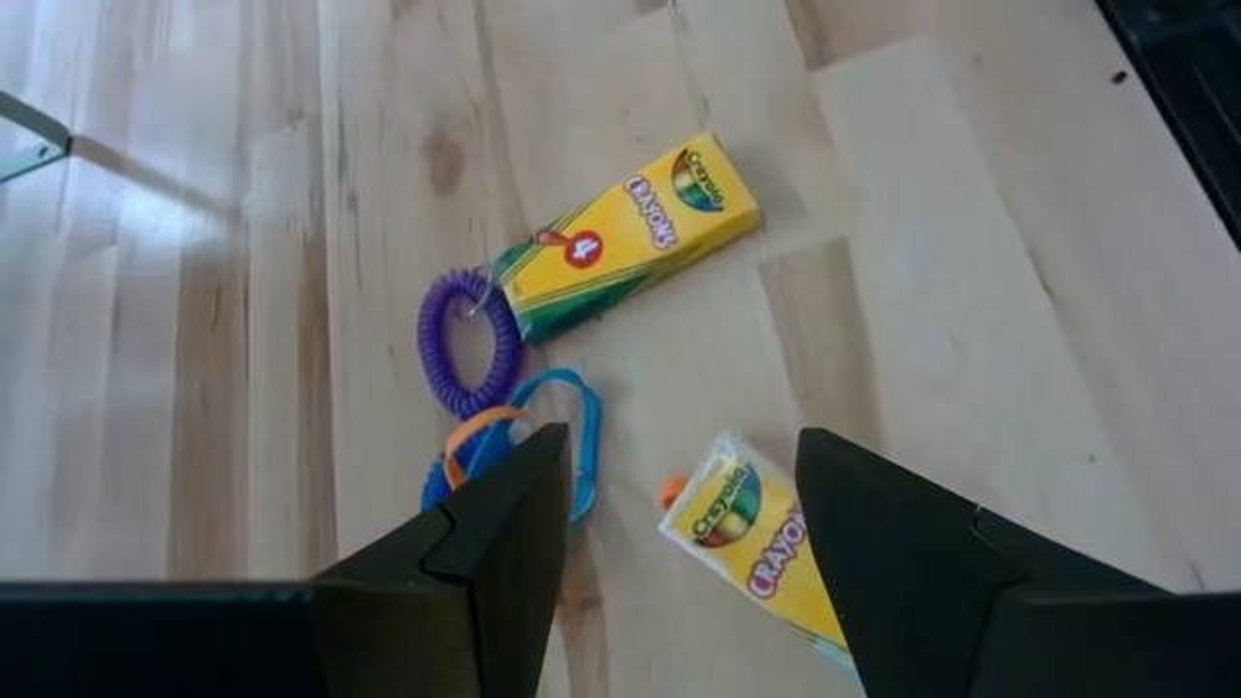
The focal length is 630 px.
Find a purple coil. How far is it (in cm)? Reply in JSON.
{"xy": [462, 284], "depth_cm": 25.0}
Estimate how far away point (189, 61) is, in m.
0.356
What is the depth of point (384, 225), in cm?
28.0
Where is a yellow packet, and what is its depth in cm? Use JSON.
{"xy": [733, 520], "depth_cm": 18.8}
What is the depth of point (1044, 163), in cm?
20.4
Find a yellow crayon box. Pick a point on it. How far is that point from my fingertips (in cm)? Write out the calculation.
Where the fingertips would meet: at (683, 463), depth ~ 11.0 cm
Yellow crayon box: at (679, 210), depth ~ 22.5 cm
Forward = object depth - fingertip depth = 22.5 - 11.0 = 11.5 cm
Right of the fingertips ~ 0.9 cm
Down from the fingertips ~ -7.0 cm
Straight-line distance = sqrt(forward**2 + right**2 + down**2) = sqrt(11.5**2 + 0.9**2 + (-7.0)**2) = 13.5 cm
